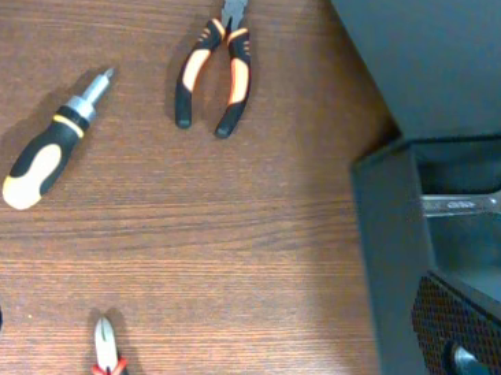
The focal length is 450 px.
(1) Is pulling the screwdriver at (39,166) to the left in the photo a way to move it away from the long-nose pliers at (225,29)?
Solution: yes
(2) Which way should the screwdriver at (39,166) be pushed to move it toward the nearest side edge of the photo, left or right?
Solution: left
